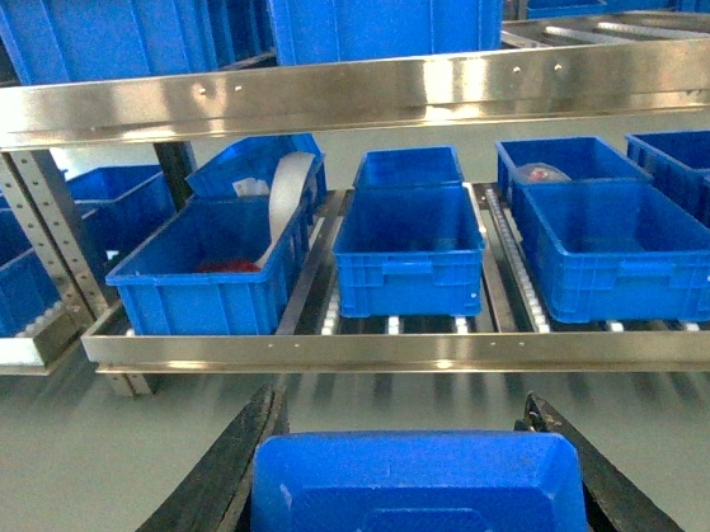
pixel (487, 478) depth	63mm
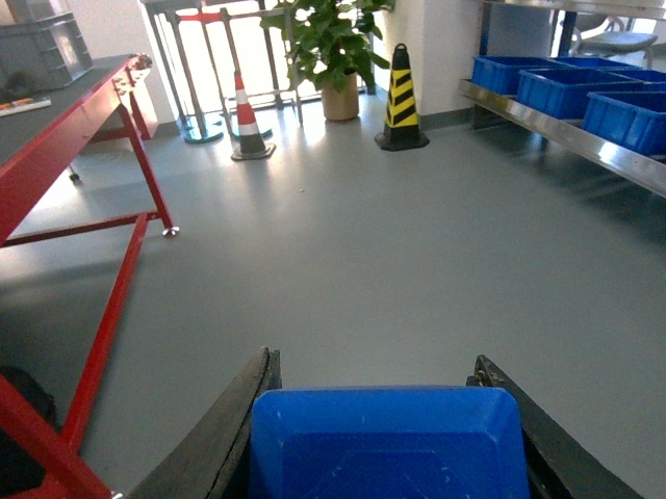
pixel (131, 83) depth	1952mm
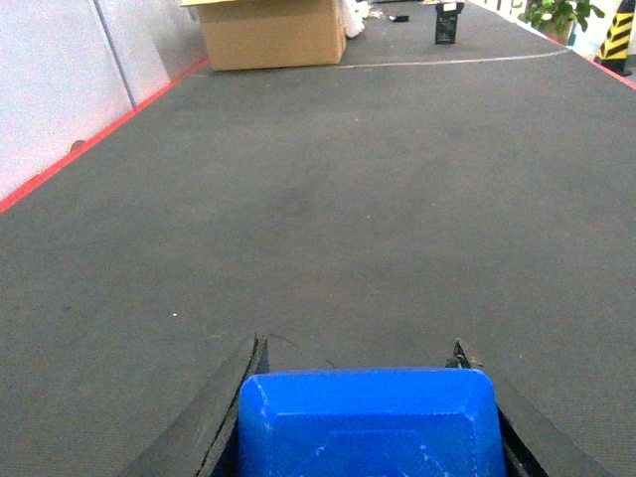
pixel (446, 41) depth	1490mm
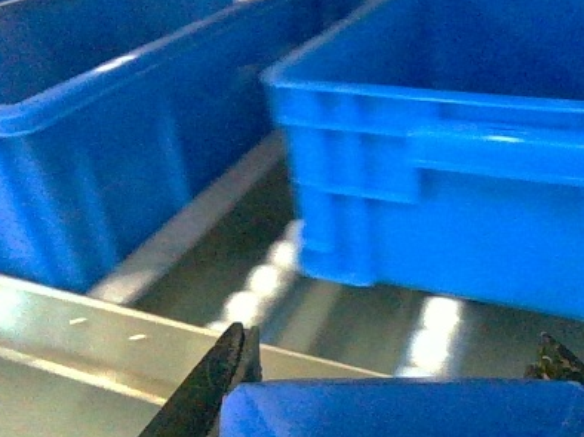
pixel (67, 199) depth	454mm
